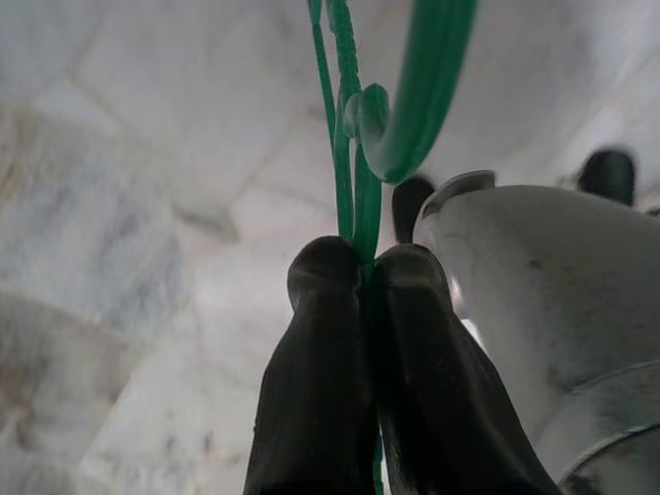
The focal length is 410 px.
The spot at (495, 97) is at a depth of 56 centimetres.
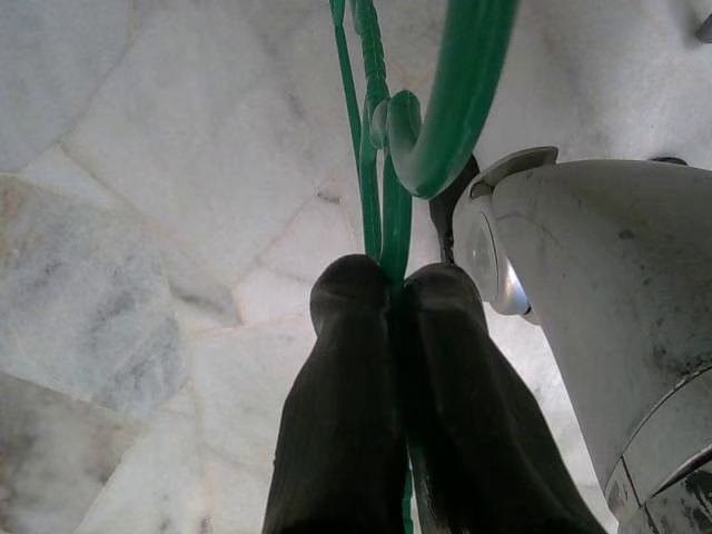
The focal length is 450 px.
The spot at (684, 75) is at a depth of 53 centimetres.
